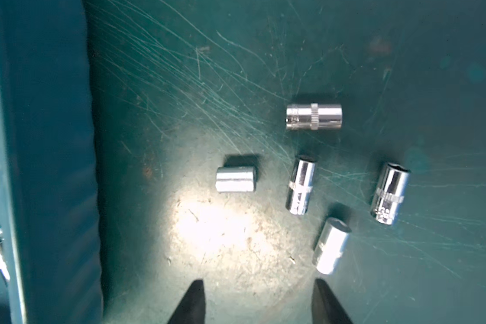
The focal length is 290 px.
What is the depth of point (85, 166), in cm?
14.6
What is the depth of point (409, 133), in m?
0.14
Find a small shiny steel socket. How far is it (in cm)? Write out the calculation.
Position in the image: (389, 192)
Edge pixels: (380, 222), (398, 165)
Size in pixels = √((398 - 380)² + (222 - 165)²) = 60 px
True size ≈ 2.7 cm
Distance from the camera = focal length × true size / size in pixels = 290 × 2.7 / 60 = 13.1 cm
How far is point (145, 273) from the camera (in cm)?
17.5
